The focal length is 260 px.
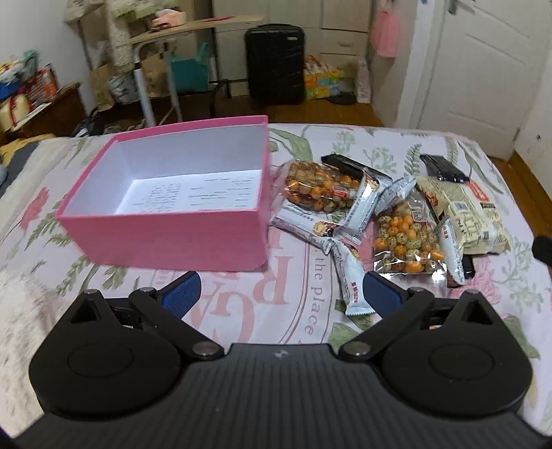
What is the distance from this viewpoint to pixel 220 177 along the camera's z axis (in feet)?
1.47

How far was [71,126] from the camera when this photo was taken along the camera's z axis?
93.5cm

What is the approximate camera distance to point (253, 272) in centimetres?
32.2

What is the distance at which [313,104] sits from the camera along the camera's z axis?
5.328 ft

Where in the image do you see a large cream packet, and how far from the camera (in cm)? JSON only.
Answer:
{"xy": [462, 211], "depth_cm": 31.1}

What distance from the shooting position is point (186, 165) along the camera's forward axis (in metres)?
0.44

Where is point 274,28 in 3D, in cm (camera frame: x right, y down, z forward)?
(-2.6, -109.5, 123.6)

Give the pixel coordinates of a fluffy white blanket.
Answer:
(21, 311)

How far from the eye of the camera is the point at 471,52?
858 mm

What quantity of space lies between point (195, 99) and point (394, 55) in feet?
3.99

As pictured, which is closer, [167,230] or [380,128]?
[167,230]

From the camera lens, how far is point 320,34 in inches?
56.17

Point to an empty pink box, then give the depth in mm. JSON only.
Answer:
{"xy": [166, 238], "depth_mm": 270}

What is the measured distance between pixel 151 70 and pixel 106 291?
4.809ft

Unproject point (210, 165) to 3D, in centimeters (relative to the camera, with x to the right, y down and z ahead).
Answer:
(-12.2, -8.5, 44.3)

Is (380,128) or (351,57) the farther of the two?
(351,57)

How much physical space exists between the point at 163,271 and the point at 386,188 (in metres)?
0.33

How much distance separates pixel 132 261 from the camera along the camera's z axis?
0.31m

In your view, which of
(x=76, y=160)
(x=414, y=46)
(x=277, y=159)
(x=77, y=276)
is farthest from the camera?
(x=414, y=46)

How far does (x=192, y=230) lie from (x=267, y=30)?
144.5cm
